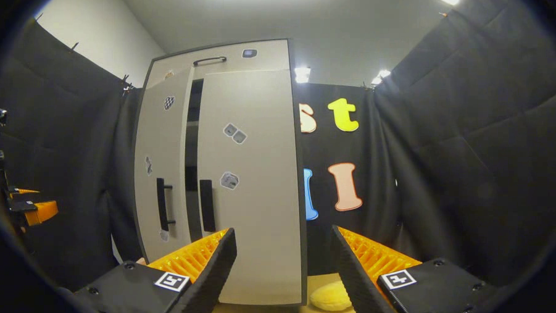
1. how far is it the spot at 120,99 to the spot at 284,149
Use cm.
It's about 144.9 cm.
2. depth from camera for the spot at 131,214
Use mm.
874 mm or so.
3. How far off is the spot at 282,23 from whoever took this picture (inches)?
Approximately 72.5 in.
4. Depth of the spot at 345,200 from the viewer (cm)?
Somewhere near 104.3 cm.
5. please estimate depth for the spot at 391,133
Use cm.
I'd say 109.1 cm.
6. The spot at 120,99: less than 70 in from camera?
Yes.
